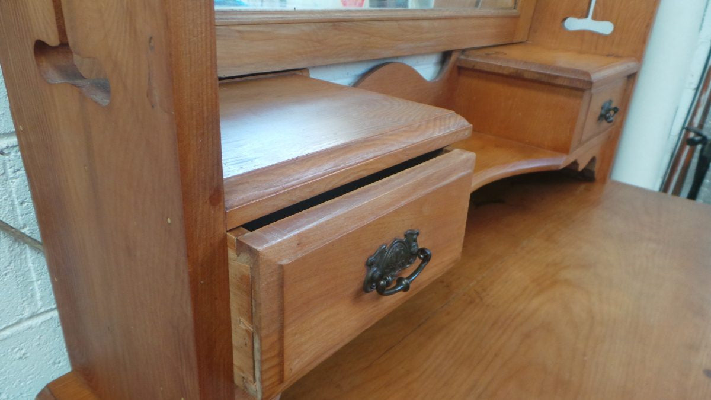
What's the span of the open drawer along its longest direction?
221 millimetres
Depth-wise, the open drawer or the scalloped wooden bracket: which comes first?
the open drawer
